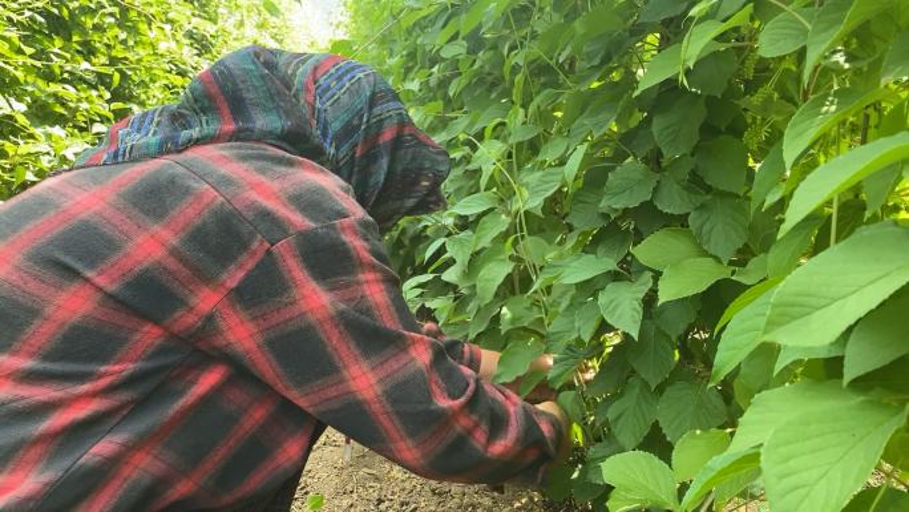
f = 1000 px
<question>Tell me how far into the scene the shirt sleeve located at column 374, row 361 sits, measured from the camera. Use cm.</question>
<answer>roughly 138 centimeters</answer>
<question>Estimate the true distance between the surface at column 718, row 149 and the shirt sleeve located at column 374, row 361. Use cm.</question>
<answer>roughly 57 centimeters</answer>
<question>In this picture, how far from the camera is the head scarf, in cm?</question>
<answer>roughly 152 centimeters</answer>
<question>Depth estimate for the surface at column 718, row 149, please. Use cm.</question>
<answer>roughly 141 centimeters</answer>
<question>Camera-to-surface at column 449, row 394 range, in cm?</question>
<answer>roughly 143 centimeters</answer>
